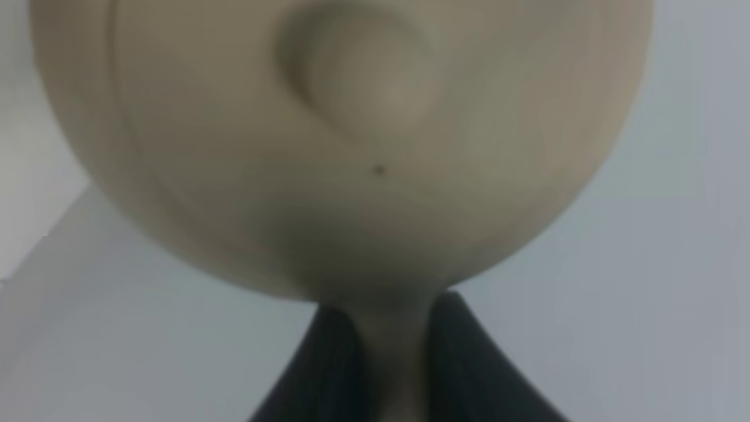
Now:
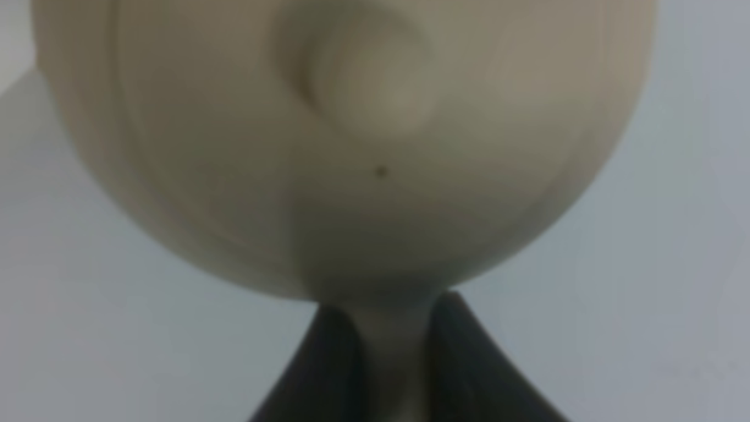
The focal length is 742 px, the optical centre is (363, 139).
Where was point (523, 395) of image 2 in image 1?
on the gripper
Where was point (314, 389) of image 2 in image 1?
on the gripper
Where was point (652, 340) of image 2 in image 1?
out of view
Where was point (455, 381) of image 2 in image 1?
on the gripper
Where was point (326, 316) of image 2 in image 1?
on the gripper
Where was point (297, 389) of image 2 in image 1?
on the gripper
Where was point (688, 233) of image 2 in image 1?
out of view
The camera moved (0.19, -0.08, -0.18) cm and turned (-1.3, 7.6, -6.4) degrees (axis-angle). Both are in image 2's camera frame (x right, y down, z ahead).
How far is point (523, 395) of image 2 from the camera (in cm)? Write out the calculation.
In image 1: it moves with the camera, so can't triangulate
Estimated depth ≈ 8.6 cm
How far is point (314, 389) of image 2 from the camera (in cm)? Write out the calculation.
In image 1: it moves with the camera, so can't triangulate
Estimated depth ≈ 8.8 cm
